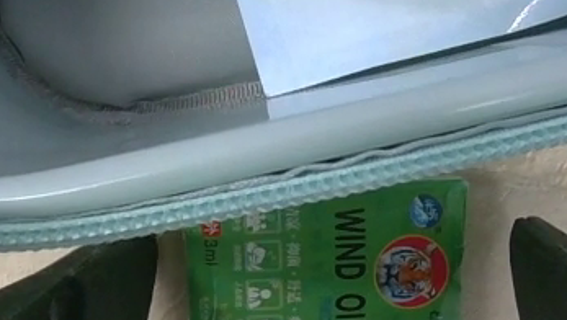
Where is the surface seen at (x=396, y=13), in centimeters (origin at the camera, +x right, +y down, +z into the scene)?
(1.9, -2.5, 12.1)

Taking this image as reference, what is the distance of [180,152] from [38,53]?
3.26 inches

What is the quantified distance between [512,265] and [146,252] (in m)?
0.076

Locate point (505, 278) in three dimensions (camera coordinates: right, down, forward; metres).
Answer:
(0.051, 0.027, 0.158)

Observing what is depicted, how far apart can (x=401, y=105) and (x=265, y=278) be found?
73mm

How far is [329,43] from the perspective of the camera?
124 millimetres

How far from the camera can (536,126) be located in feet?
0.237

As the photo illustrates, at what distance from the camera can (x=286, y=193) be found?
0.073 metres

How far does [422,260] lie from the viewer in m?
0.139

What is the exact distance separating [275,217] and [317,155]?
0.211ft

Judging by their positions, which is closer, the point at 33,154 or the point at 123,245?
the point at 33,154

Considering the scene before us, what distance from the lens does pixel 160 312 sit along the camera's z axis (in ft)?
0.525

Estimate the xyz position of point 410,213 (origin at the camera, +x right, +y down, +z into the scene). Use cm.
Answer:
(2.5, 1.0, 13.8)

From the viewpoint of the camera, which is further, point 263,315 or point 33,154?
point 263,315

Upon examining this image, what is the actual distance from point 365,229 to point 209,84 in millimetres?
43

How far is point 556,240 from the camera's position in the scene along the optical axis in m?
0.124

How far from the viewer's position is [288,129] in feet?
0.243

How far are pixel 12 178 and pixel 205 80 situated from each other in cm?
7.5

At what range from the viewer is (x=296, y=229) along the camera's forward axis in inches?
5.40

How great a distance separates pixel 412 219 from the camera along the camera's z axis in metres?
0.138

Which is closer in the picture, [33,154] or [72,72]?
[33,154]
